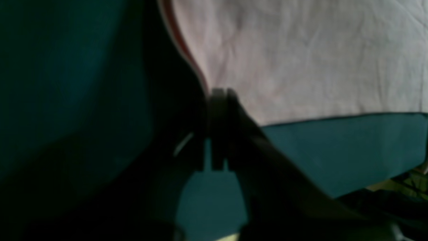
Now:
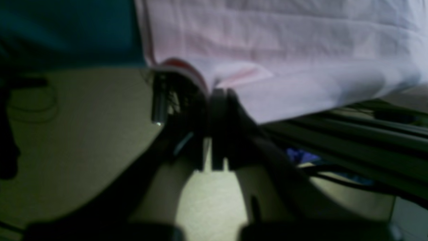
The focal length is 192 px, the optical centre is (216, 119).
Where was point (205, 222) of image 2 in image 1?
out of view
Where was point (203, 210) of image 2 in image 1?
out of view
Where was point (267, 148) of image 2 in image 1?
on the gripper
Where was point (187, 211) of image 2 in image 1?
out of view
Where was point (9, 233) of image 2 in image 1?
out of view
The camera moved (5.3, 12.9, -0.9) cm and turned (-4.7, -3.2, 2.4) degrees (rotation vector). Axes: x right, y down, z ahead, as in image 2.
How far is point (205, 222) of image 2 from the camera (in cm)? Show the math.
Same point in image 1: out of view, so can't triangulate
Depth ≈ 105.7 cm
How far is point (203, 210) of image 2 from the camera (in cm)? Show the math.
Same point in image 1: out of view, so can't triangulate
Depth ≈ 103.8 cm
